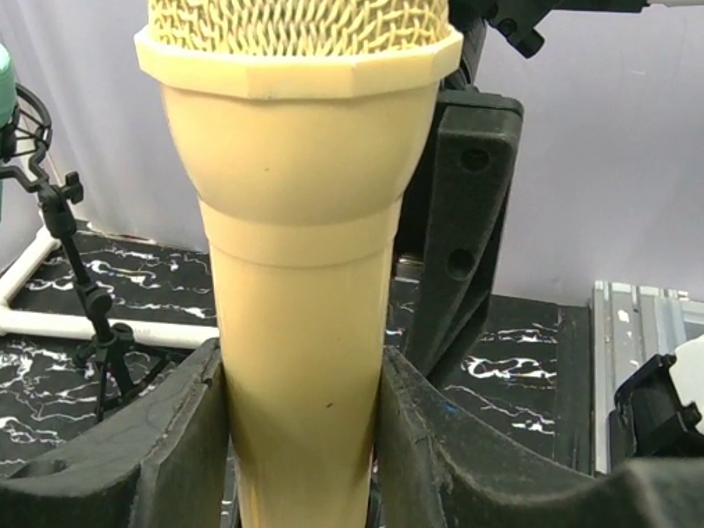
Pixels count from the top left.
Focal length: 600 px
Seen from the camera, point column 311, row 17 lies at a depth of 77 mm.
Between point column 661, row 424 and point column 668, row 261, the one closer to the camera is point column 661, row 424.
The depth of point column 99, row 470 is 69 mm.
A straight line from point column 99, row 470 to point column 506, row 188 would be 136 mm long.
